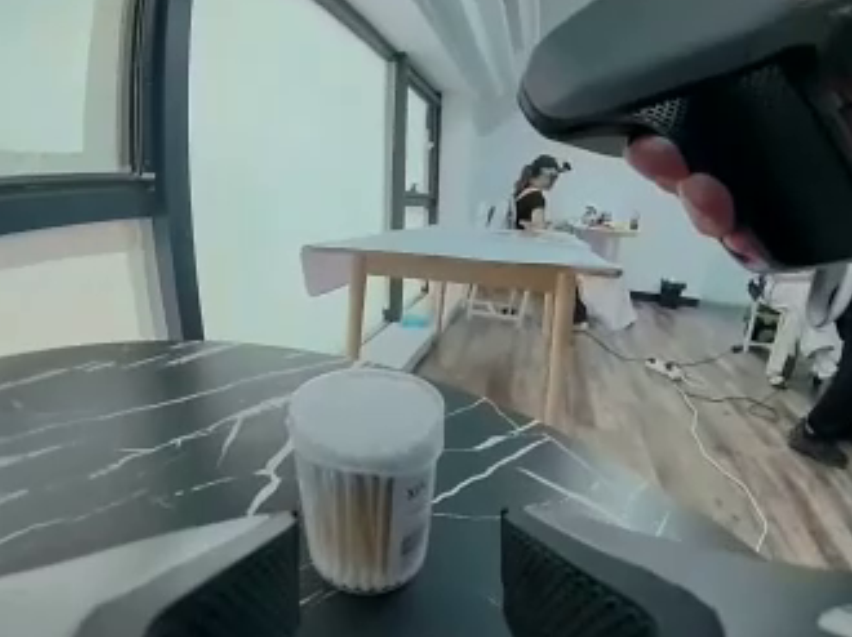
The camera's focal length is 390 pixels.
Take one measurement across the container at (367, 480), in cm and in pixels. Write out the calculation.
Real size ≈ 4.9 cm
Edge pixels: (295, 479), (435, 479)
Apparent size = 435 − 295 = 140 px
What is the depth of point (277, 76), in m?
1.216
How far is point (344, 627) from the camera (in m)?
0.124
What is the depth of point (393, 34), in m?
1.832
